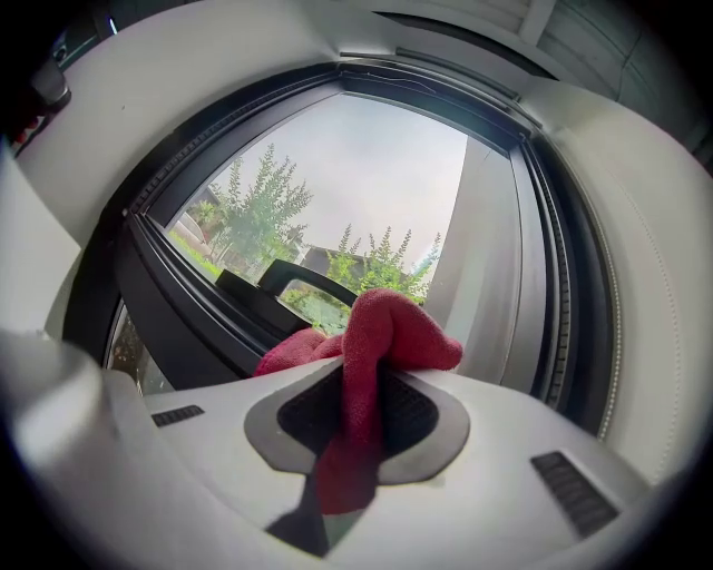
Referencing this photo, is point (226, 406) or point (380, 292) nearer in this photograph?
point (226, 406)

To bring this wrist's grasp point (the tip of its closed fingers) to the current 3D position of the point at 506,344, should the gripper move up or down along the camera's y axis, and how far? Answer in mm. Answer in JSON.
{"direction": "down", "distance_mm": 44}

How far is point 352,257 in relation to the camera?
9.252 feet

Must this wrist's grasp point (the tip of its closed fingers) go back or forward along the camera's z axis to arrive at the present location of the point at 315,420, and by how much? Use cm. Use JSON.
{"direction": "back", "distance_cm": 3.8}

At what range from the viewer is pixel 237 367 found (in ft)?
0.31

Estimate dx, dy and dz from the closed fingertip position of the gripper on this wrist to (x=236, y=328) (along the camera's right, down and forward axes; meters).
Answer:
(-0.089, -0.015, 0.005)

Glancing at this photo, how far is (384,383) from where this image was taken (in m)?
0.09

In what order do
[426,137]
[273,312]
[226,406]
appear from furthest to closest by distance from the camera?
[426,137] > [273,312] > [226,406]

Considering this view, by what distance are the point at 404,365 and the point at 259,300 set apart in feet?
0.46

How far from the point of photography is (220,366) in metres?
0.10

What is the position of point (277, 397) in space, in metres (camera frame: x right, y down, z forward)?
(-0.033, 0.047, 0.055)

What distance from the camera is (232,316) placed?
0.396 ft

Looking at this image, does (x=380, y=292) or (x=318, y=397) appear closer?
(x=318, y=397)

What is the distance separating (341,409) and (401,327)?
61mm

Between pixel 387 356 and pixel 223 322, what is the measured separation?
4.98 inches

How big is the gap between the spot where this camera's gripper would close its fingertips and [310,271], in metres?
0.10

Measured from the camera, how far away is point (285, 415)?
0.167ft

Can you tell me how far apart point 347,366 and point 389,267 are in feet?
8.61

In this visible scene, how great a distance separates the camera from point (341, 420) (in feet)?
0.28

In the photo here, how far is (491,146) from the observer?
0.41m

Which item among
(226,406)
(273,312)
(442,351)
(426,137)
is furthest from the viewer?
(426,137)

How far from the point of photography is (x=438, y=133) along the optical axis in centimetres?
185.9

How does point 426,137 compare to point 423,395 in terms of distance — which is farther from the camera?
point 426,137

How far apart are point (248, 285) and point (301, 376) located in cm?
12.3

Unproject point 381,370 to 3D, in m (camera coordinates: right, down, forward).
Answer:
(0.013, 0.053, 0.092)

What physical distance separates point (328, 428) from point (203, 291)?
0.520ft

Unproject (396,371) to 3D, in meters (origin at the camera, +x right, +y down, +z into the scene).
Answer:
(0.020, 0.051, 0.085)
